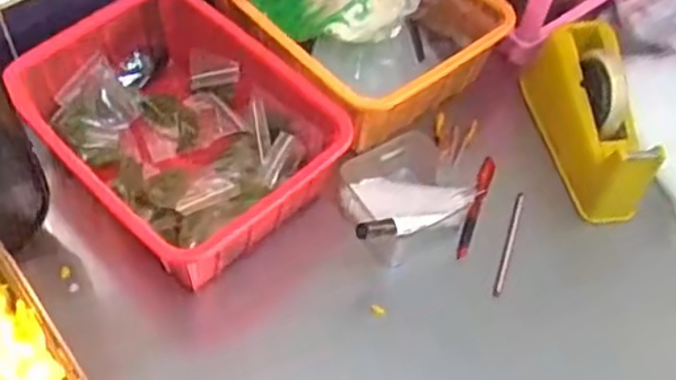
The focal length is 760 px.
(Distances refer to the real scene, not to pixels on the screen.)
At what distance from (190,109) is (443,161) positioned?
0.28 meters

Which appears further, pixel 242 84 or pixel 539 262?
pixel 539 262

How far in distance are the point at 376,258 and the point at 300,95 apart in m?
0.19

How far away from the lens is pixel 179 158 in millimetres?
799

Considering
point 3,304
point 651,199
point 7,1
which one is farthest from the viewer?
point 651,199

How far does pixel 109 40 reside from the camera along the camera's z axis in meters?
0.79

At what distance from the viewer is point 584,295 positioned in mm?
928

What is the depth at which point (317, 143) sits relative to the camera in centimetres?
77.0

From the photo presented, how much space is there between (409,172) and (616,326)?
0.32 meters

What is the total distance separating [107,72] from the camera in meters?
0.79

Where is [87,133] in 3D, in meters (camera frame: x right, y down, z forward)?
(-0.265, -0.060, 0.783)

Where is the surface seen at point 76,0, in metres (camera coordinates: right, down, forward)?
(-0.286, -0.208, 0.812)

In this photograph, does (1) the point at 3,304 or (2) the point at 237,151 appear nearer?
(1) the point at 3,304

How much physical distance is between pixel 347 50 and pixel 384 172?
14.1cm

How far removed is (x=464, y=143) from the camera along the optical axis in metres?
0.83

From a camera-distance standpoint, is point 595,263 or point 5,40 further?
point 595,263

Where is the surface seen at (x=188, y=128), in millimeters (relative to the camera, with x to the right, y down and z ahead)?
(-159, -66, 799)

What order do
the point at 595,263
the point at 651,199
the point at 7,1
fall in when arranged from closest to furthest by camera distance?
1. the point at 7,1
2. the point at 651,199
3. the point at 595,263

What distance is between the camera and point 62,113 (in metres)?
0.77

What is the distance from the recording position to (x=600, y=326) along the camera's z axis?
3.057 feet

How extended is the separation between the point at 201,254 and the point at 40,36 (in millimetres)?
331

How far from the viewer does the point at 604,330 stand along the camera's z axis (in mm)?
929

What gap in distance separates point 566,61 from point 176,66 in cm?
41.9
